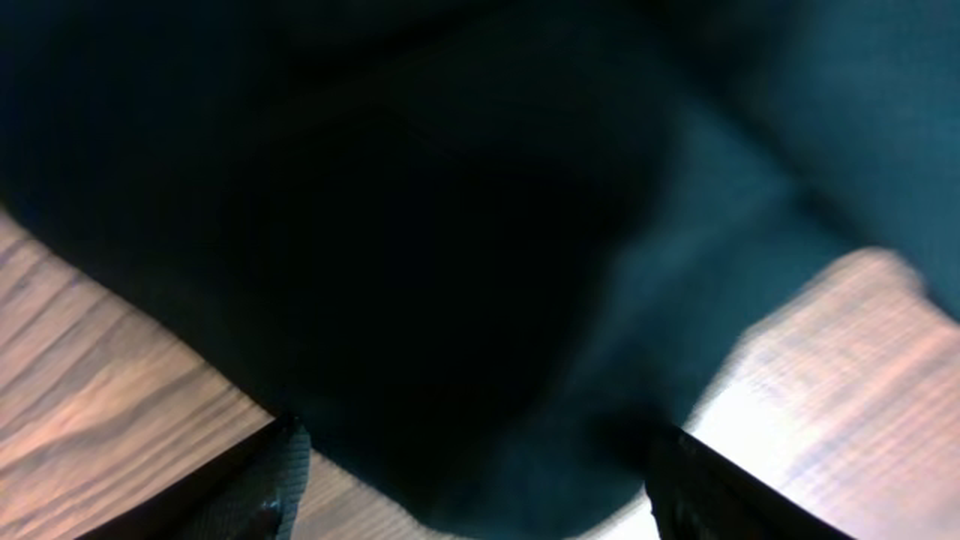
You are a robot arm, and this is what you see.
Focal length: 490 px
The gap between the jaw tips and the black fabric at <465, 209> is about 6.2 cm.
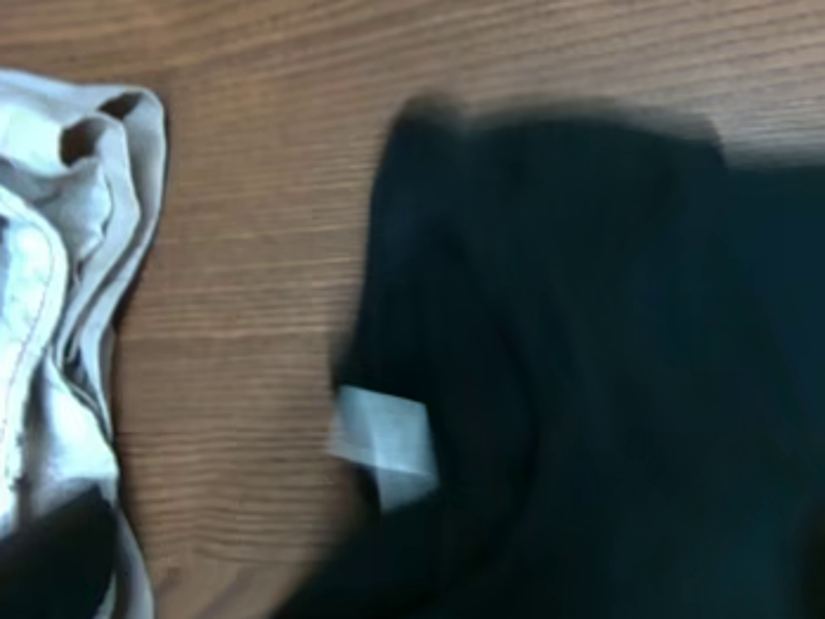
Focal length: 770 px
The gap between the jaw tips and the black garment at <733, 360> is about 21.1 cm.
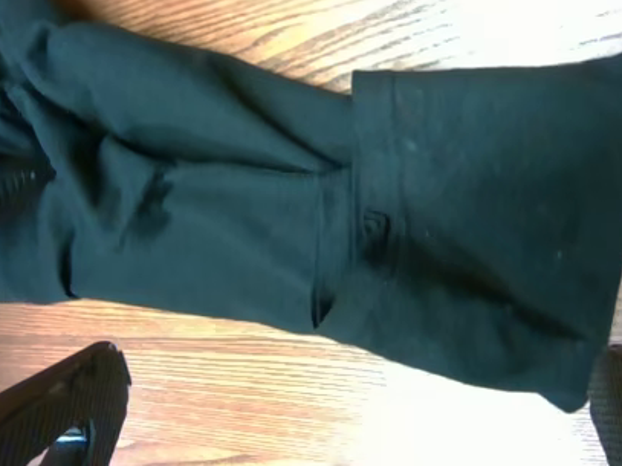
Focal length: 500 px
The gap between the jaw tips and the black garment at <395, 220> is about 18.2 cm.
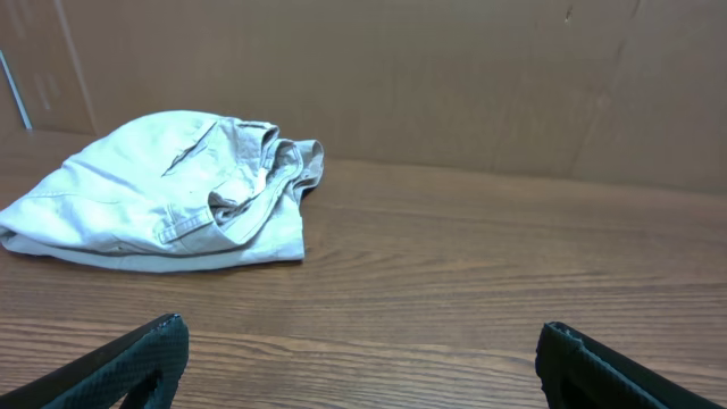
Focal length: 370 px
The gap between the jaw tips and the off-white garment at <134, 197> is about 36.5 cm.
